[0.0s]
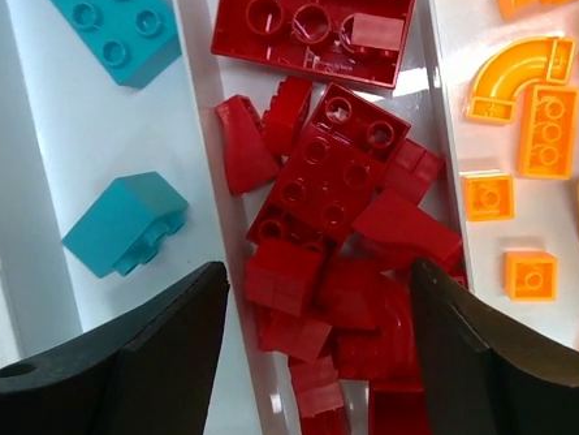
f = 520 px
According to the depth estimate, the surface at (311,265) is 0.17 meters from the camera.
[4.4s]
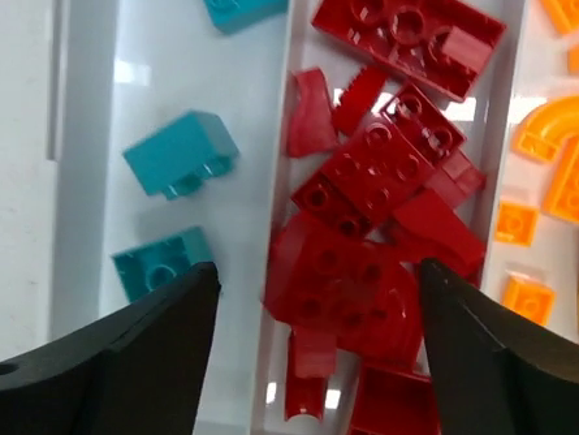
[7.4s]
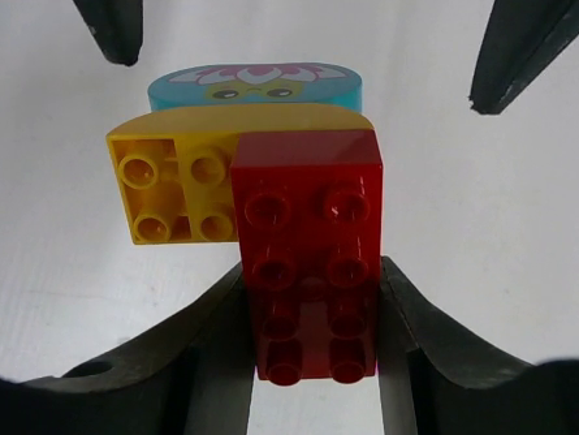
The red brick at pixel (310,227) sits 0.11 meters from the camera.
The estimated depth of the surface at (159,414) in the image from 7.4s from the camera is 0.07 meters.
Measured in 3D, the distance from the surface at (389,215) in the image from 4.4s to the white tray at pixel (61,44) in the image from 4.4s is 0.13 meters.
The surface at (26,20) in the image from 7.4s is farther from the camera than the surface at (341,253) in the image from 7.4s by 0.18 meters.
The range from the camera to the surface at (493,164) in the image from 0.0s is 0.18 meters.
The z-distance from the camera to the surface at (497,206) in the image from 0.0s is 0.18 meters.
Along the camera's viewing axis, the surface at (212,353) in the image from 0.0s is 0.13 meters out.
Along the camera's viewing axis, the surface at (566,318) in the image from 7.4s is 0.49 meters out.
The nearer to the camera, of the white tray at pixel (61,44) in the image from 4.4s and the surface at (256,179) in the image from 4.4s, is the white tray at pixel (61,44) in the image from 4.4s.
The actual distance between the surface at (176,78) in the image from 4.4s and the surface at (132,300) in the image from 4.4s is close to 0.09 meters.
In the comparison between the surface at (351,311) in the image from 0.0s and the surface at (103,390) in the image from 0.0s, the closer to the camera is the surface at (103,390) in the image from 0.0s.
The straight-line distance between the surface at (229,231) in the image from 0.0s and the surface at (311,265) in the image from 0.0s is 0.03 meters.
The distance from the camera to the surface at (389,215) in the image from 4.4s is 0.19 meters.
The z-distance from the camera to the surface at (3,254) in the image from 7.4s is 0.29 meters.
